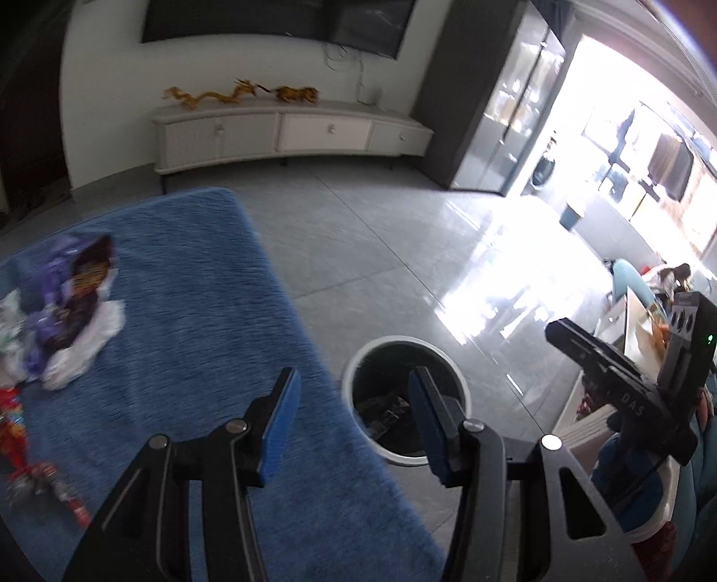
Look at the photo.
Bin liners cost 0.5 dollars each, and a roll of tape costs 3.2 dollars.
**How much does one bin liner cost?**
0.5 dollars

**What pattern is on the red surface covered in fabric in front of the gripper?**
The fabric surface is blue, not red.

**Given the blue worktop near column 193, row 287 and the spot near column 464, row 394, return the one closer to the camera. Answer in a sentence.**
Of the spot near column 464, row 394 and the blue worktop near column 193, row 287, the one nearer the lens is the blue worktop.

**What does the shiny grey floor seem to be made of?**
It seems to be made of polished tiles.

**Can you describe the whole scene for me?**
A black gripper reaches over a blue fabric-covered surface with some wrappers on its left side, in a room with a shiny grey floor. A round bin stands on the floor, and a low white cabinet with golden ornaments sits against the far wall below a dark screen. On the right, bright light comes in from an area where clothes are hanging, and another gripper device is visible.

